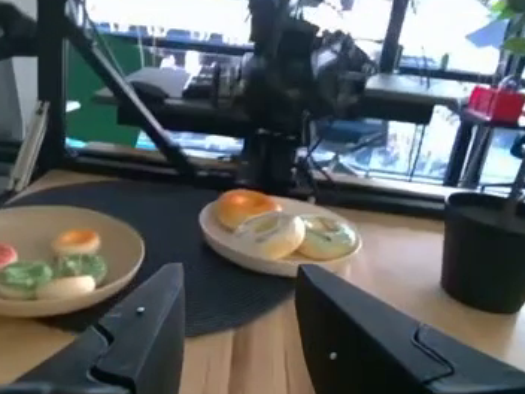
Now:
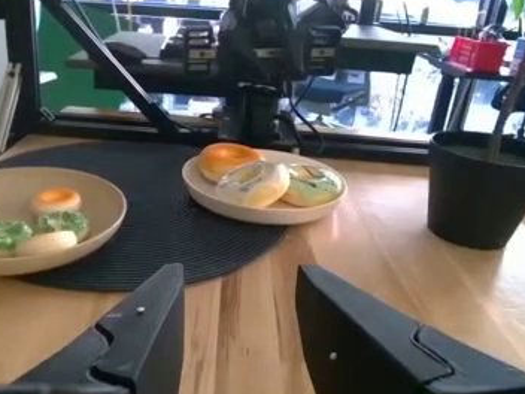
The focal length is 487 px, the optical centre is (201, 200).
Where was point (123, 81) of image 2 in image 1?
[145, 122]
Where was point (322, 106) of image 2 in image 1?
[340, 146]
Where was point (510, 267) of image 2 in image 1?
[524, 334]
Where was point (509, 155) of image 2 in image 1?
[524, 220]
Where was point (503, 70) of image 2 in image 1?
[522, 121]
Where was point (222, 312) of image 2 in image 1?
[233, 366]
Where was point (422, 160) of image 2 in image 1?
[438, 214]
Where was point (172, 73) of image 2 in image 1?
[192, 113]
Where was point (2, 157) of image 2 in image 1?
[25, 192]
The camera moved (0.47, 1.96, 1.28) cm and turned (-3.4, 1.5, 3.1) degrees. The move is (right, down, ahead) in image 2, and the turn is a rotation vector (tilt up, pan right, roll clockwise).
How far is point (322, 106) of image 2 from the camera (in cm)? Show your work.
Match in image 1: (340, 146)
Lens distortion: small
Without the rotation = (340, 146) rotated by (3.4, -1.5, -3.1) degrees = (324, 110)
Parallax in y = 110 - 106 = 4 px, too small to triangulate
Depth ~ 355.2 cm
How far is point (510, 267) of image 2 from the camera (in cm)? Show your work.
Match in image 1: (524, 334)
Lens distortion: small
Without the rotation = (524, 334) rotated by (3.4, -1.5, -3.1) degrees = (508, 285)
Parallax in y = 285 - 267 = 18 px
Pixels from centre = 285 - 200 = 85 px
Depth = (focal length * move down - pixels from centre * move ahead) / parallax = (487 * 1.96 - 85 * 1.28) / 18 = (954.52 - 108.8) / 18 = 845.72 / 18 = 47.0 cm
